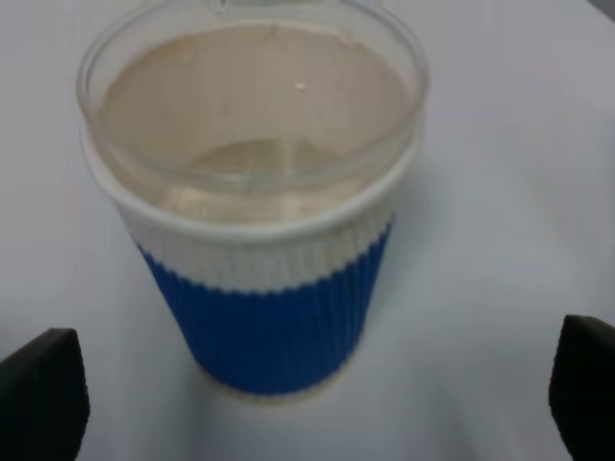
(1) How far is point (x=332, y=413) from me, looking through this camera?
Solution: Somewhere near 17 cm.
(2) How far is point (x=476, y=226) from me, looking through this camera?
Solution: Somewhere near 22 cm.
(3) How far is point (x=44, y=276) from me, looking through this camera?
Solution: Somewhere near 21 cm.
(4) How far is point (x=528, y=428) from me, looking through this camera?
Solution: Somewhere near 17 cm.
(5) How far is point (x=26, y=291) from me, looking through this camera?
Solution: Somewhere near 21 cm.
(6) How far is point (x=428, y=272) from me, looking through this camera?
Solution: Somewhere near 21 cm.
